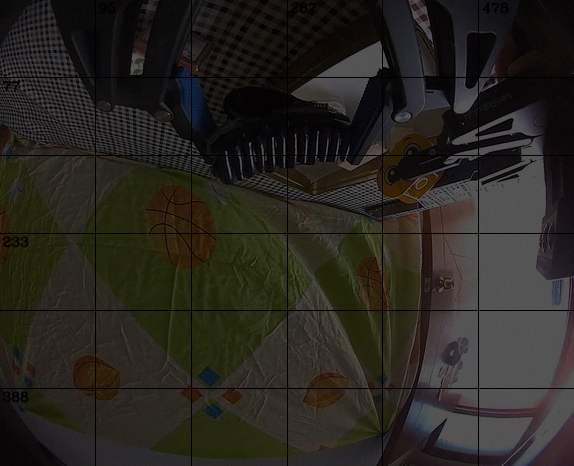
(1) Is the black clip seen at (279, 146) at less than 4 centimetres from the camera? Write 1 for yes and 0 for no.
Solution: 0
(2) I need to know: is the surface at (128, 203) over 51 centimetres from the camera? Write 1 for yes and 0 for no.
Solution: 0
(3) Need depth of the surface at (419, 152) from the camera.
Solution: about 13.1 centimetres
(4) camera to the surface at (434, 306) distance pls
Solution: about 63.2 centimetres
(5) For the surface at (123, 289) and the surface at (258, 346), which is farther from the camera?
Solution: the surface at (258, 346)
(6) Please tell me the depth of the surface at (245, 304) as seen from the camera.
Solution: about 41.8 centimetres
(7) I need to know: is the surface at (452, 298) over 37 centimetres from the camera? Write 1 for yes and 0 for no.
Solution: 1
